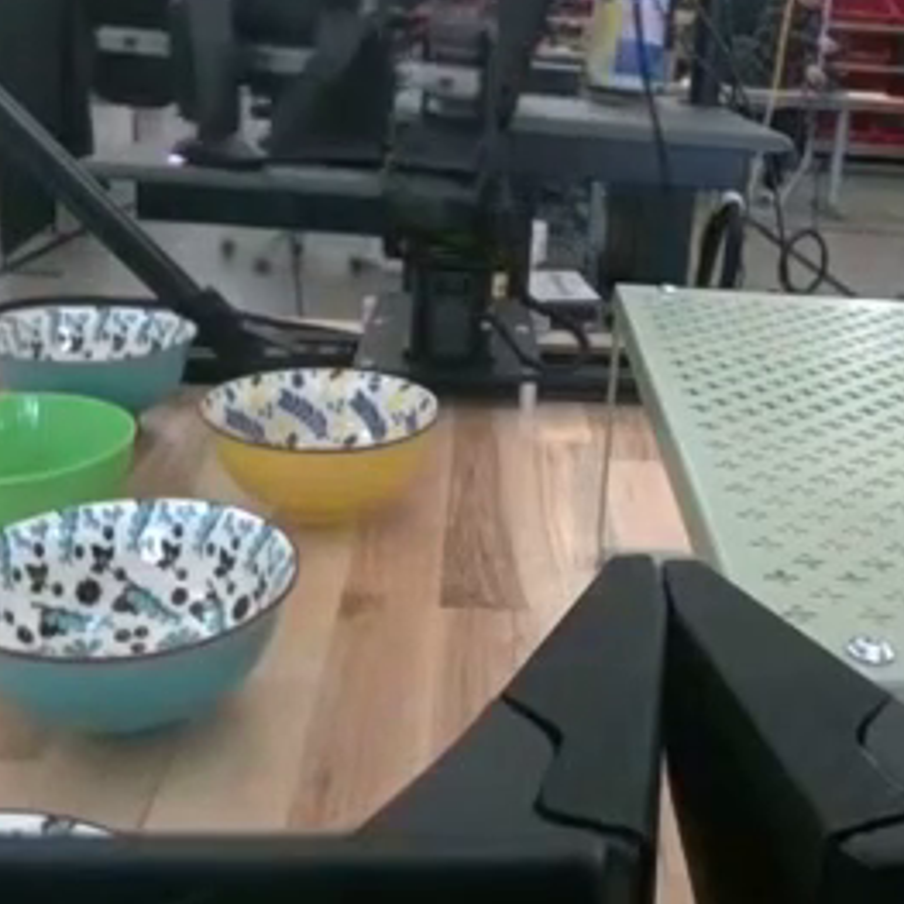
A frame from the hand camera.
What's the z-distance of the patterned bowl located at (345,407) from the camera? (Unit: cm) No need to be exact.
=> 63cm
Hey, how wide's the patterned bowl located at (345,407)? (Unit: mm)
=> 102mm
